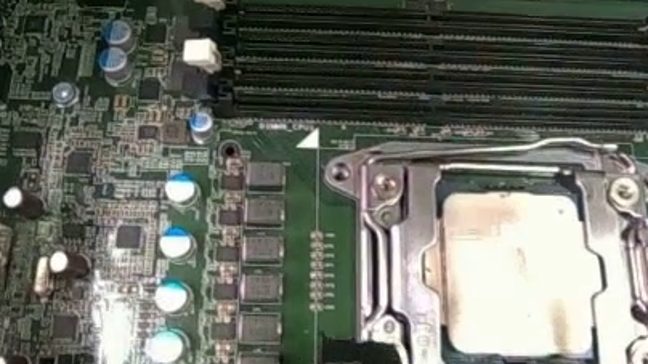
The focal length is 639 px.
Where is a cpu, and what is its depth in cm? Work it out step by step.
Pixel: (514, 273)
Edge pixels: (423, 273), (600, 273)
Span in pixels = 600 - 423 = 177 px
Actual span ≈ 4.9 cm
Depth = focal length * actual span / span in pixels = 639 * 4.9 / 177 = 17.7 cm
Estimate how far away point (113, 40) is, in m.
0.188
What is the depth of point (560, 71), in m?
0.200
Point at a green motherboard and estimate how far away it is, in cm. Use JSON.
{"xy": [113, 264], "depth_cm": 17.5}
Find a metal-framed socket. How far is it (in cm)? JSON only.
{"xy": [372, 264], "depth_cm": 17.5}
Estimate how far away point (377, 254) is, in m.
0.176
